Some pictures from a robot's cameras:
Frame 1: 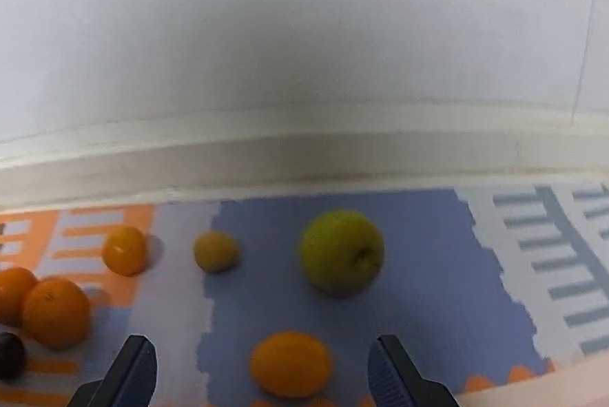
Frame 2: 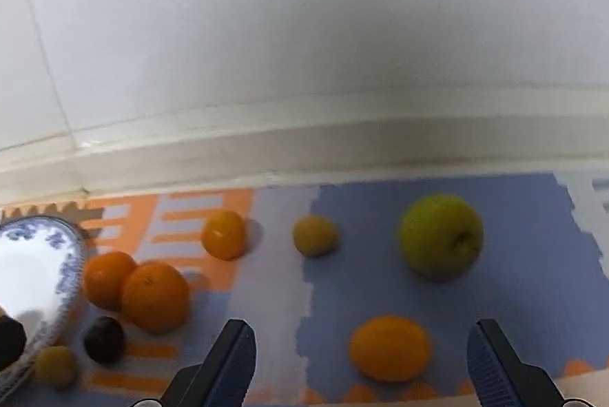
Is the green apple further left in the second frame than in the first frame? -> no
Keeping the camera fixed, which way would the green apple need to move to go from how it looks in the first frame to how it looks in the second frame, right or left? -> right
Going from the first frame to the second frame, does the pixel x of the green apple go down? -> no
